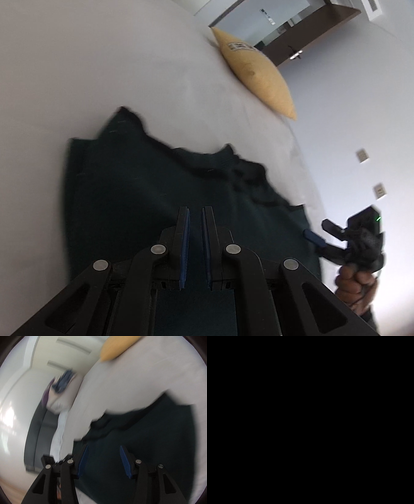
If I'm looking through this camera, how far away is the surface at 280,63? Tell me briefly. Roughly 7.1 ft.
How much farther than the surface at 164,269 is the surface at 331,155 from the camera? Tell me briefly. By about 5.0 ft.
depth of the surface at 348,172
Tell me briefly. Looks like 4.6 ft.
Between the surface at 82,181 and the surface at 321,119, which is nearer the lens? Tell me briefly. The surface at 82,181, it seems.
Find out if the surface at 307,125 is farther than 3 ft from the camera yes
distance from the surface at 164,269 to the surface at 280,63? Answer in a sentence. I'd say 9.1 ft.
